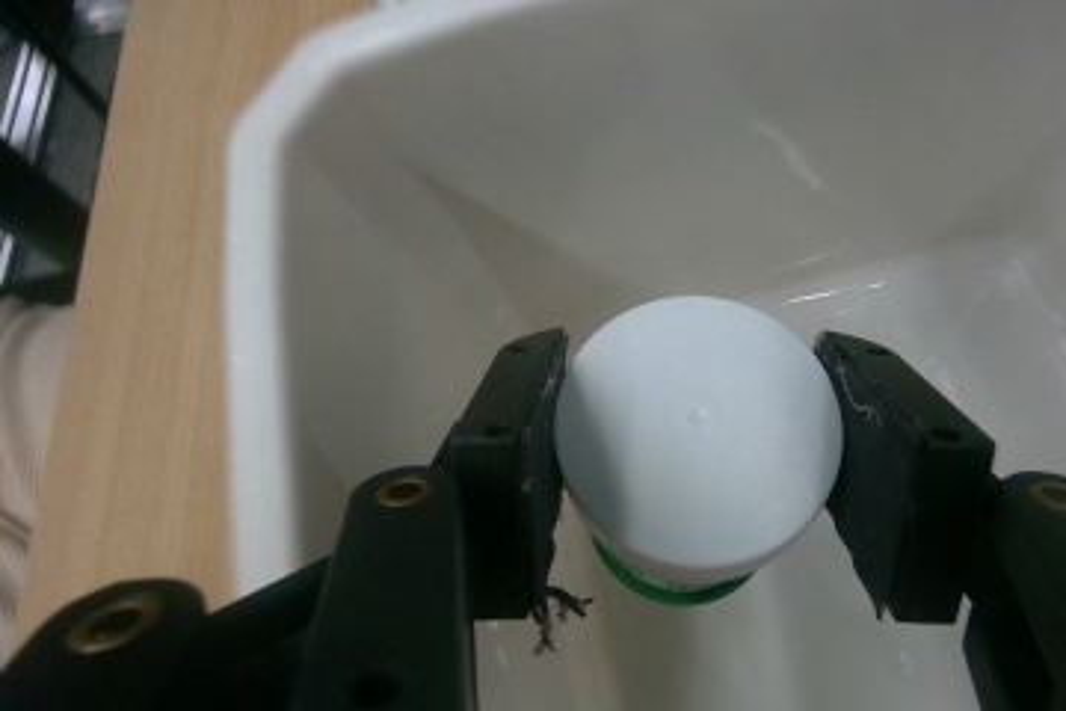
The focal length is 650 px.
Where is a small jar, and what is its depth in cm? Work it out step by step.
Pixel: (697, 431)
Edges: (654, 301), (746, 576)
Apparent size = √((746 - 654)² + (576 - 301)²) = 290 px
Real size ≈ 4.1 cm
Distance = focal length × real size / apparent size = 650 × 4.1 / 290 = 9.2 cm
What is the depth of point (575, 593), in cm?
18.5
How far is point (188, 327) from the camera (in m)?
0.228
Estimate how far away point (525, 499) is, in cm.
7.4
